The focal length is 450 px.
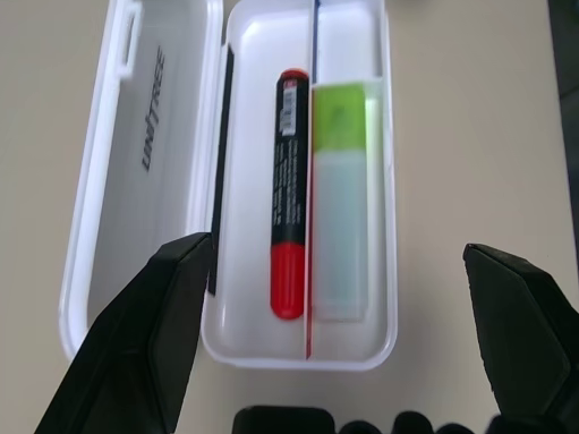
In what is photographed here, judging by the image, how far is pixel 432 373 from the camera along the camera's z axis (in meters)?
0.19

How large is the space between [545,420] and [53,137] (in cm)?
29.6

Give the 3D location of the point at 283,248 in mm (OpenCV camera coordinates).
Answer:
(-2, 14, 206)

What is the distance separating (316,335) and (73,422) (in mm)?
144

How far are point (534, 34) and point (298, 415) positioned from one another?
0.24 m

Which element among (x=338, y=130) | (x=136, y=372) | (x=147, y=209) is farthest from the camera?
(x=338, y=130)

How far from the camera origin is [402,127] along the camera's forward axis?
0.23 m

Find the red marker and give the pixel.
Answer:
(287,189)

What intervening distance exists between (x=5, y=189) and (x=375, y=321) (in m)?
0.23

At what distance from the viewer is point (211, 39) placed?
0.24 metres

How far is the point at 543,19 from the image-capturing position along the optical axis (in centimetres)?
22.5

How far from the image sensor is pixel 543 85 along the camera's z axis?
8.44 inches

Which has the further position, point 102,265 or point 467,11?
point 467,11

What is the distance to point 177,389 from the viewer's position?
0.09 metres

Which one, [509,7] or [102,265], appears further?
[509,7]

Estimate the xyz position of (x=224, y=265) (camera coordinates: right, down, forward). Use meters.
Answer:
(-0.031, 0.024, 0.221)

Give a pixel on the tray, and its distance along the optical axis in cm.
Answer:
[352,32], 24.8 cm

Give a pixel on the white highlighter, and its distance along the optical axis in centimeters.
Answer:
(342, 236), 21.0 centimeters

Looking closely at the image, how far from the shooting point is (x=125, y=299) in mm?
90

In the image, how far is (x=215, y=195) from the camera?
229 mm
